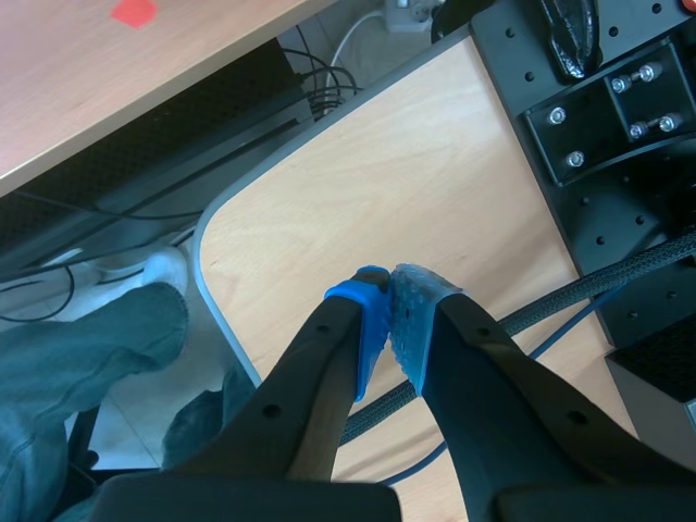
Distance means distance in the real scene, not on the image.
Now find how far point 511,321 is from point 618,399.
0.117 m
So how far away from us is point 618,399 in this picture?
0.326 m
depth of point 506,113
0.285 m
Is it the case that point 287,250 is closer to the camera than point 190,348? Answer yes or no.
yes
Give the depth of point 676,237 relative to the camera.
0.277 m
Can you tell me which is farther away, point 665,37 or point 511,321?
point 511,321
Determine the distance from point 676,237 to point 190,348.
0.987 m
